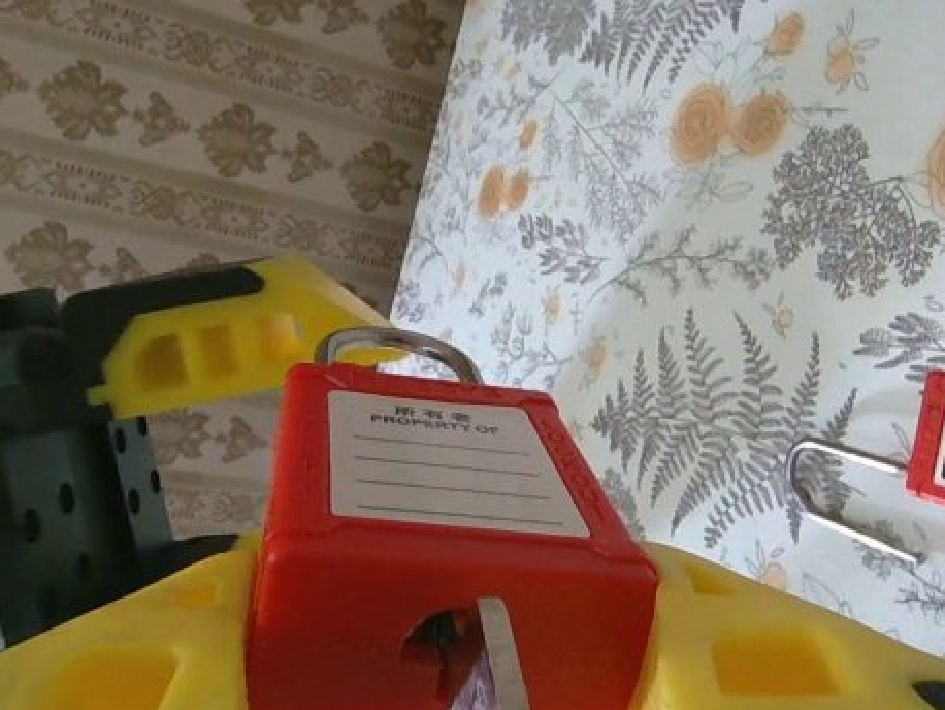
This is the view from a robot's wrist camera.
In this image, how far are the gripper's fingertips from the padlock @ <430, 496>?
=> roughly 18 mm
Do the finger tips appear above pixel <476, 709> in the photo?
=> yes
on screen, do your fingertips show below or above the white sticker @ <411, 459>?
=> below
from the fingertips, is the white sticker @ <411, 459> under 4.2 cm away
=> yes
